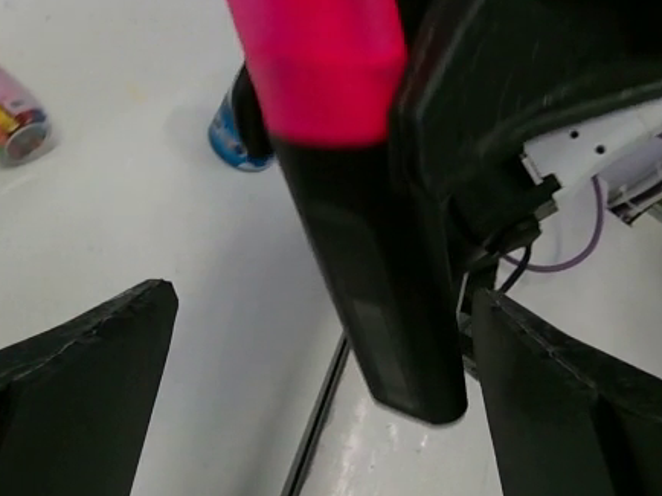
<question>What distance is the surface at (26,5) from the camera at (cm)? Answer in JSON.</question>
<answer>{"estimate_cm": 50}</answer>
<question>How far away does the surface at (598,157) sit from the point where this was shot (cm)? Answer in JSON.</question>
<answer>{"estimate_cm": 44}</answer>
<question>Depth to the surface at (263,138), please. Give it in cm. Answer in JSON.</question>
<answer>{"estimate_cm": 10}</answer>
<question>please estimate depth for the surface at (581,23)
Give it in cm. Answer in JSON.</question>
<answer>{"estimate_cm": 11}</answer>
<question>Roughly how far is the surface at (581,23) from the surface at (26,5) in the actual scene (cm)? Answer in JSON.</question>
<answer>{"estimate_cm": 52}</answer>
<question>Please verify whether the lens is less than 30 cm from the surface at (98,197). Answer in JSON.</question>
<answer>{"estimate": false}</answer>
